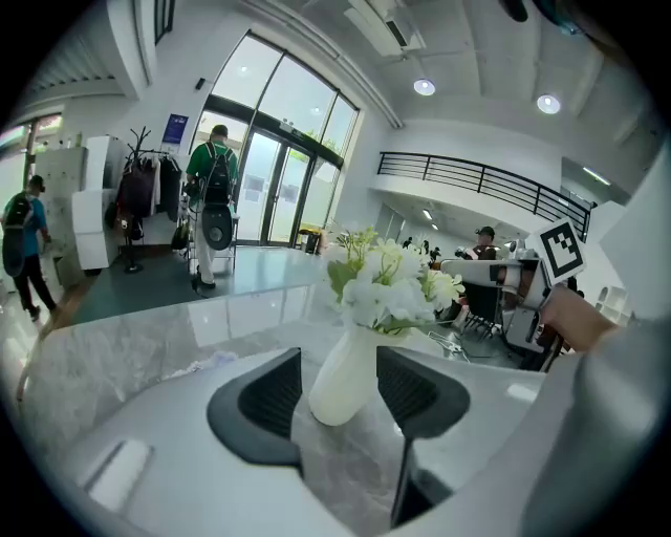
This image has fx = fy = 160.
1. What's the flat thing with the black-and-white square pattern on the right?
A fiducial marker tag
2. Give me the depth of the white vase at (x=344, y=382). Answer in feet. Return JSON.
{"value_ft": 0.6}
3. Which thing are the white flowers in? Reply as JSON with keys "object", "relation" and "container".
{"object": "white flowers", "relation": "in", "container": "white vase"}
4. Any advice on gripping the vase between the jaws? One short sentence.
Grip it gently around the body and keep it upright, since it may be breakable.
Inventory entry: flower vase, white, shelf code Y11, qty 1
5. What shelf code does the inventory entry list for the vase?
Y11
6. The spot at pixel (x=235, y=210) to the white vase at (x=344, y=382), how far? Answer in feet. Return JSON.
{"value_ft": 11.2}
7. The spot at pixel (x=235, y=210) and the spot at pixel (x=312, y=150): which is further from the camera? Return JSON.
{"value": "spot at pixel (x=312, y=150)"}
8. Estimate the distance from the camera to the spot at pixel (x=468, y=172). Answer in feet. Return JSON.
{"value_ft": 9.6}
